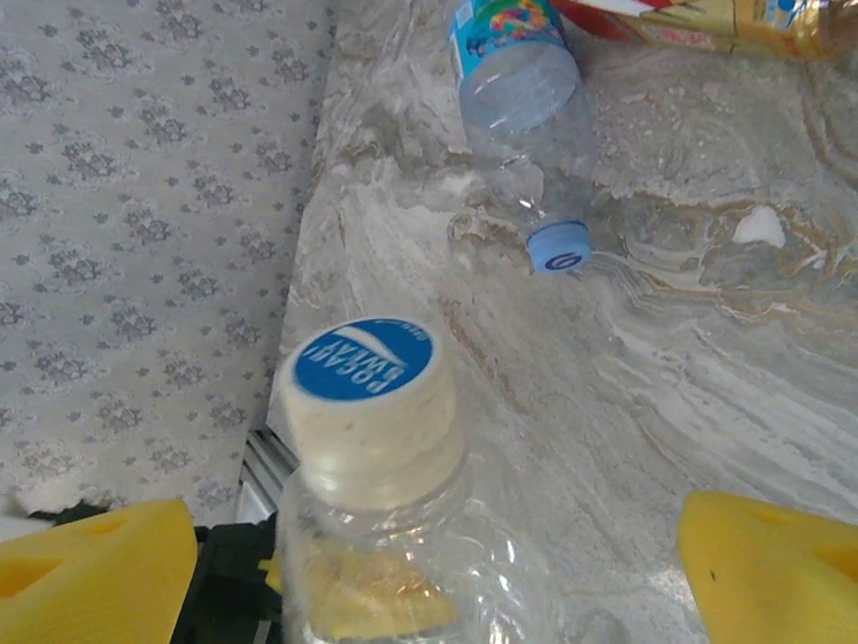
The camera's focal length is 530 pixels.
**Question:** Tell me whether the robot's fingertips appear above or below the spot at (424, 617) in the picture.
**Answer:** above

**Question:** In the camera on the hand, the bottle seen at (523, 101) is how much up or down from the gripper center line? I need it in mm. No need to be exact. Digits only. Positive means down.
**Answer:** -60

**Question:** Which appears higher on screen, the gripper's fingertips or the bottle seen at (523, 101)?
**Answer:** the bottle seen at (523, 101)

